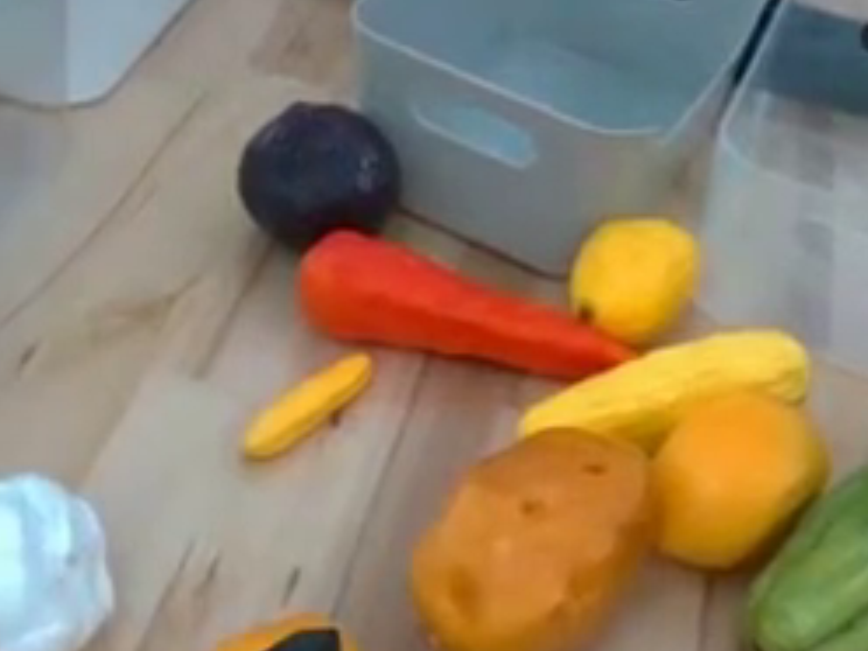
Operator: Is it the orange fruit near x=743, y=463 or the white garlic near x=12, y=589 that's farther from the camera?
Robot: the orange fruit
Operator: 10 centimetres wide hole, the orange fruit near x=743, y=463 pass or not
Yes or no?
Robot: yes
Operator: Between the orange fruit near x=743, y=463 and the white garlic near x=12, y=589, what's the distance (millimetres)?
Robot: 231 millimetres
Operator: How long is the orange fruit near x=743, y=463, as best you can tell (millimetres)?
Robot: 71 millimetres
